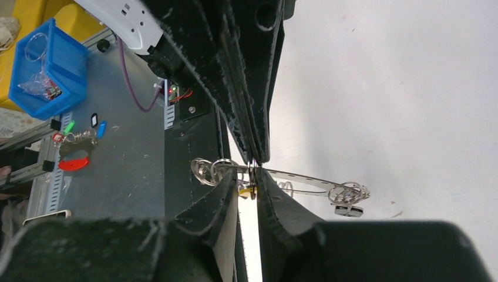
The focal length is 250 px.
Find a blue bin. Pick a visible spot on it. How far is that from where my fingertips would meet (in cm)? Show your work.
Where the fingertips would meet: pixel (247, 173), depth ≈ 14.9 cm
Blue bin: pixel (66, 55), depth ≈ 71.2 cm
Ahead = object depth − fingertip depth = 71.2 − 14.9 = 56.3 cm
Right of the fingertips ≈ -51.8 cm
Down from the fingertips ≈ -26.7 cm
Total distance = √(ahead² + right² + down²) = √(56.3² + (-51.8)² + (-26.7)²) = 81.0 cm
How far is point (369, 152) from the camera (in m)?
0.380
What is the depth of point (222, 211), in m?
0.084
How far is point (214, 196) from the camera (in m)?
0.099
